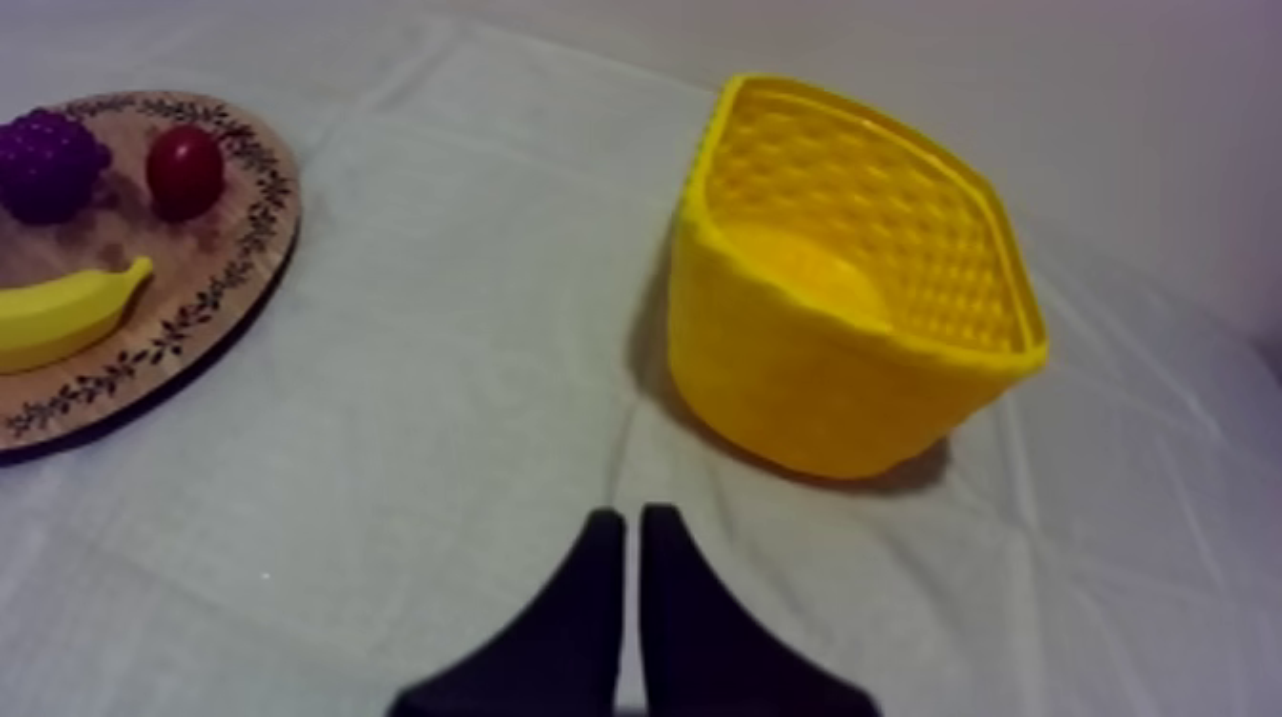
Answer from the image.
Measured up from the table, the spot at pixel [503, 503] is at zero millimetres.
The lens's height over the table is two hundred sixty-three millimetres.
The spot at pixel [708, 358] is forty-nine millimetres above the table.
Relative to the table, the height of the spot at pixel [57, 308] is twenty-nine millimetres.
